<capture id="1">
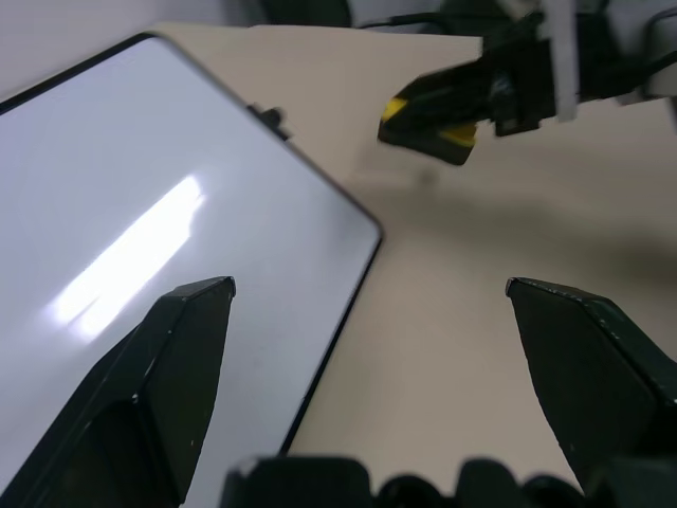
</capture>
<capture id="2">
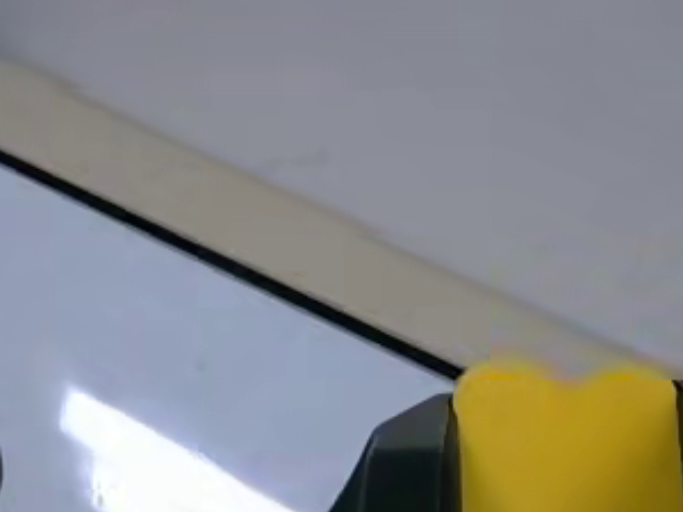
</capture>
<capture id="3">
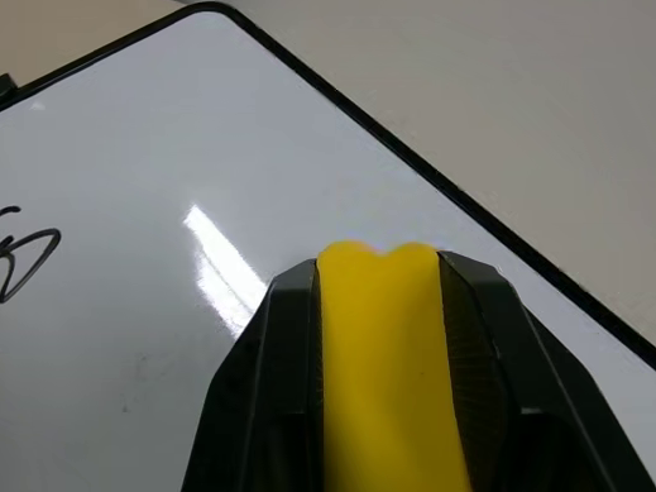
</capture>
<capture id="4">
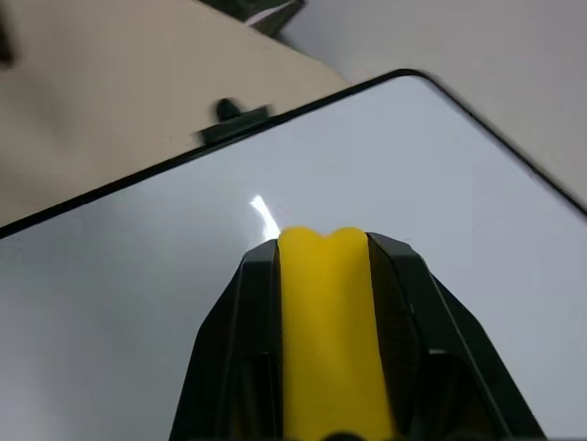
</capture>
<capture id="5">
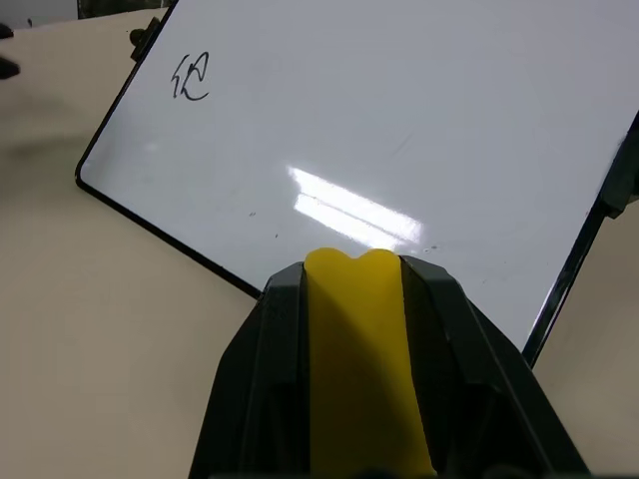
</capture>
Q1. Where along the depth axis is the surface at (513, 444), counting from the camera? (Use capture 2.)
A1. Roughly 9.5 cm.

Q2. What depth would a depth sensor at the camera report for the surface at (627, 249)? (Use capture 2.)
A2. Looks like 62.1 cm.

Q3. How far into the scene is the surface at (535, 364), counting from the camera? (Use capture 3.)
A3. 6.7 cm from the camera.

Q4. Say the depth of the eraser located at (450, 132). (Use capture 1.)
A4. That's 27.1 cm.

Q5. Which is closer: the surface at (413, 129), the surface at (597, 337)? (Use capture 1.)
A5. Going with the surface at (597, 337).

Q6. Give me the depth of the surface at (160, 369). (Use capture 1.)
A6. 6.4 cm.

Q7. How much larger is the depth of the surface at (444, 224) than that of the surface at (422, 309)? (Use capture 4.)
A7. My estimate is 5.9 cm.

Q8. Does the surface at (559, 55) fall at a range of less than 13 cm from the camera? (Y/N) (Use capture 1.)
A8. N

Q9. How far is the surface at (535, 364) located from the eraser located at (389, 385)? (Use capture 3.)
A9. Around 2.9 cm, point to point.

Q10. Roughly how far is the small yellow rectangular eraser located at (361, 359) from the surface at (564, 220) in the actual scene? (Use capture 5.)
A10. That's roughly 11.0 cm.

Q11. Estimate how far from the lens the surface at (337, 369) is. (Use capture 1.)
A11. Approximately 24.0 cm.

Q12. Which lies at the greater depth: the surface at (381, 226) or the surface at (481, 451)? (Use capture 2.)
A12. I think the surface at (381, 226).

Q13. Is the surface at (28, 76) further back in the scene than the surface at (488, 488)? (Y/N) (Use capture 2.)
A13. Y

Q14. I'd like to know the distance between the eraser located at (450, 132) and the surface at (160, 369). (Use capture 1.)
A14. The distance is about 25.0 cm.

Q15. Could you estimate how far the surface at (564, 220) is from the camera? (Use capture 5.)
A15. About 15.0 cm from the camera.

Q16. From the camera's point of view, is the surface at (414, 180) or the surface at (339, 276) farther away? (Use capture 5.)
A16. It's the surface at (414, 180).

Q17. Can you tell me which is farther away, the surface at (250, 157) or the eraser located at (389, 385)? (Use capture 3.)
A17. The surface at (250, 157) is further away.

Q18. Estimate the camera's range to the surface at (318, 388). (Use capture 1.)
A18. Roughly 23.3 cm from the viewpoint.

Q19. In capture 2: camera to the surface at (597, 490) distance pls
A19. Maybe 9.1 cm.

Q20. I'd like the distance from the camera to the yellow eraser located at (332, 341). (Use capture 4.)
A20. I'd estimate 8.3 cm.

